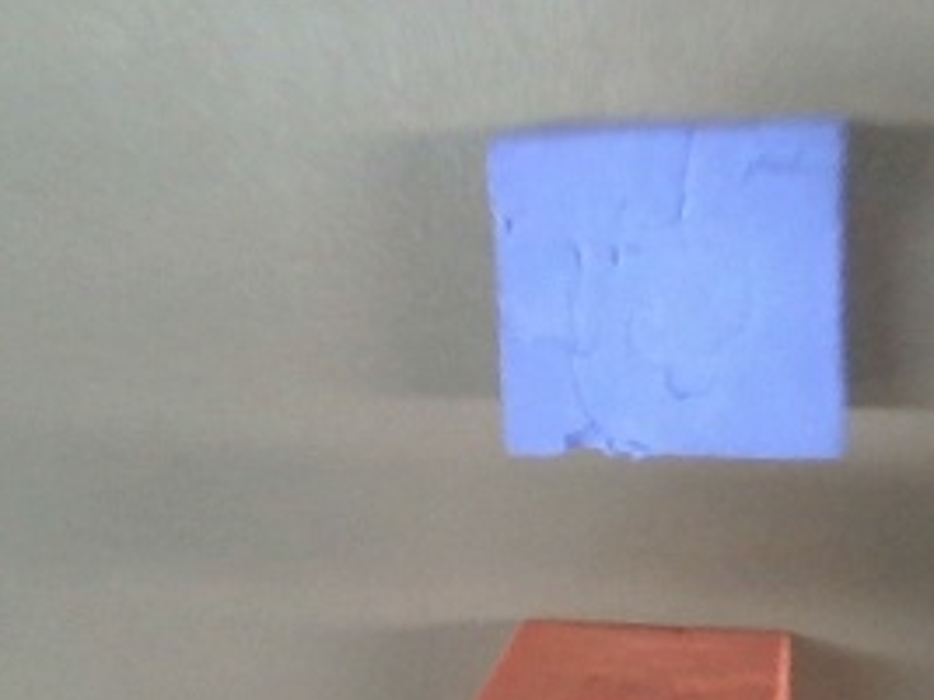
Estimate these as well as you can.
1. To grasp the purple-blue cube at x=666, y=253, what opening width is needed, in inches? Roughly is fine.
2 inches.
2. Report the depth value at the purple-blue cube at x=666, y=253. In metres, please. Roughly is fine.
0.24 metres.
